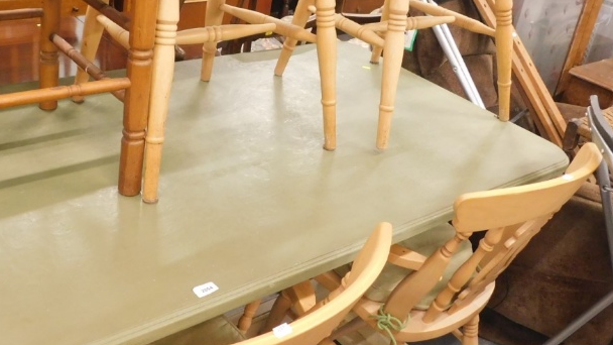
**I'd like the distance from the camera to the chair backrest at pixel [496, 241]. In feet, please. Roughly is fine.**
approx. 4 feet

**depth of pixel [42, 211]
In feet, please. Roughly is fine.**
approx. 4 feet

**Straight-line distance, the table top at pixel [208, 225] to pixel [53, 297] in feet? Roughly is fine.**
approx. 1 foot

**Camera distance of the table top at pixel [208, 225] in feet? Roughly is fine.**
approx. 5 feet

